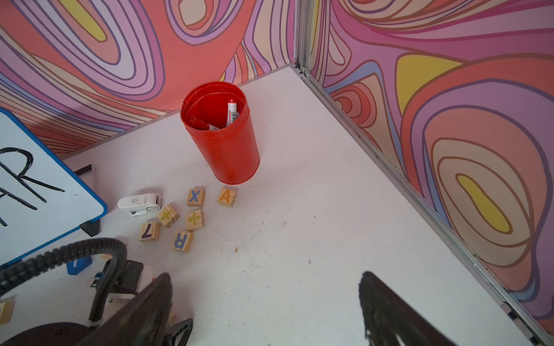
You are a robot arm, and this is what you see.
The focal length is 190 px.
To grasp the red cup near [222, 135], the gripper must open about 97 mm.
Between the red cup near [222, 135] and the block near [227, 196], the one that comes first in depth is the red cup.
